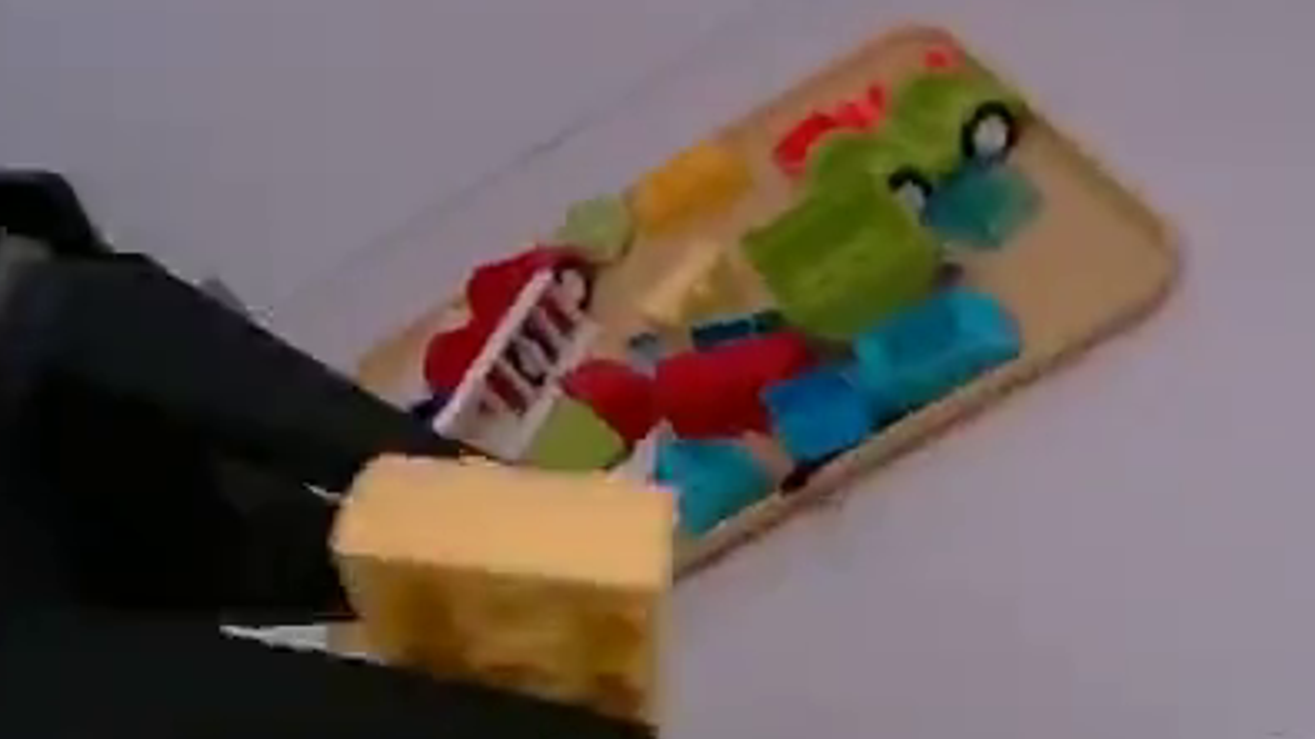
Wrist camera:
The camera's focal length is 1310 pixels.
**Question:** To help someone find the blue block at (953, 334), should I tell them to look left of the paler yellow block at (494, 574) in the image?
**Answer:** no

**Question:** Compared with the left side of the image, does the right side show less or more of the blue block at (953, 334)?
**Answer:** more

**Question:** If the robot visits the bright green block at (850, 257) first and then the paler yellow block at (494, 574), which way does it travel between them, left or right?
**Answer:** left

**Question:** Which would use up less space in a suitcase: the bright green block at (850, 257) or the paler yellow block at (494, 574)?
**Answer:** the paler yellow block

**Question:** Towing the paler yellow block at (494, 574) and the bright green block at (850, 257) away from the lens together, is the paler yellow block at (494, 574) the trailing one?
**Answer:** yes

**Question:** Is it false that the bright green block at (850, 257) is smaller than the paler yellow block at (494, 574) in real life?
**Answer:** yes

